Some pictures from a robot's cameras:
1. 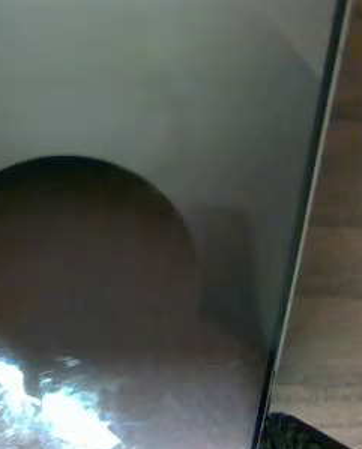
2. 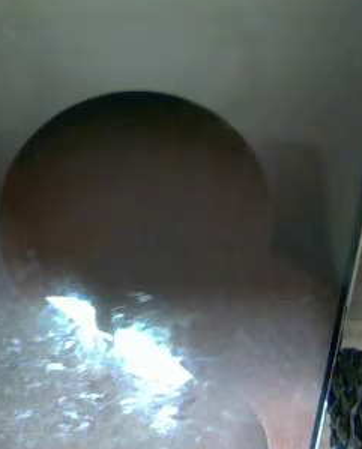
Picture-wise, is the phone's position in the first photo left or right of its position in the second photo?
left

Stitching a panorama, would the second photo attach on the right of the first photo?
no

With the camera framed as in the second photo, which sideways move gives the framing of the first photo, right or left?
right

